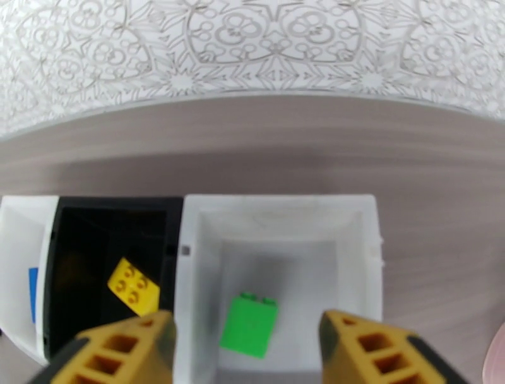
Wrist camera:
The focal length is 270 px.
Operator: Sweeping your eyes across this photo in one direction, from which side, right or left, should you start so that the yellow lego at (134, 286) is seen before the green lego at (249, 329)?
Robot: left
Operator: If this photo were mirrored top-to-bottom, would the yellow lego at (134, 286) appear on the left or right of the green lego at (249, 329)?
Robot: left
